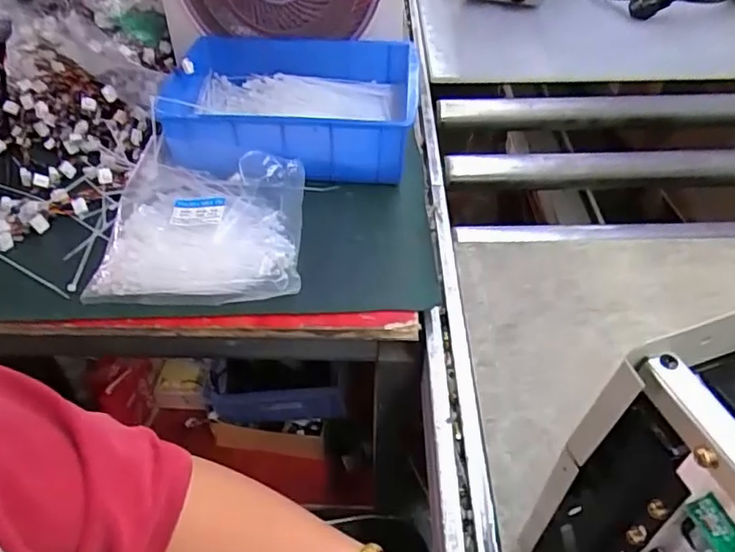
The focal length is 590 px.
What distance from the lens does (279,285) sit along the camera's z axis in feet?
1.87

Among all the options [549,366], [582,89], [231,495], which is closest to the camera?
[231,495]

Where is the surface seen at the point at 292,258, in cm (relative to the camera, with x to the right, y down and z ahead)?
(-7.6, -1.8, 59.5)

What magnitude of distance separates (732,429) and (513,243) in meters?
0.44

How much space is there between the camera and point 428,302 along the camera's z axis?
0.57 metres

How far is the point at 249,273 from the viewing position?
573mm

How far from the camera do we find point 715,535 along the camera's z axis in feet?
0.86

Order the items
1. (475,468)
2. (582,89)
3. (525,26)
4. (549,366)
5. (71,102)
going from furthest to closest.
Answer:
1. (525,26)
2. (582,89)
3. (71,102)
4. (549,366)
5. (475,468)

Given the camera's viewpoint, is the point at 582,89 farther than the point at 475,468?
Yes

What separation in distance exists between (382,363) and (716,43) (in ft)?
3.16

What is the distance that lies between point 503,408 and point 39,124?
2.150 feet

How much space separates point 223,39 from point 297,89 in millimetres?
129

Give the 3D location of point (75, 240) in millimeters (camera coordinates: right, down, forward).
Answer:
(-318, -39, 634)

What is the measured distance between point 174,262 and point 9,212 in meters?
0.23

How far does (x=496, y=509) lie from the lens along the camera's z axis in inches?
18.21

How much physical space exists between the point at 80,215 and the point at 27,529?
0.45 m

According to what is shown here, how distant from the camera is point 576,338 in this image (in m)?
0.57

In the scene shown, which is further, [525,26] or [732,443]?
[525,26]

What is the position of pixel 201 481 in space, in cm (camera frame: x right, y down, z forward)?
(-10.4, 12.9, 36.7)

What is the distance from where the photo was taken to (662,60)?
114.9cm

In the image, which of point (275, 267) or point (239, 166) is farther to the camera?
point (239, 166)

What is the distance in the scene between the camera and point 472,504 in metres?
0.46

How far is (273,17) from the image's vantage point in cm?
77.1
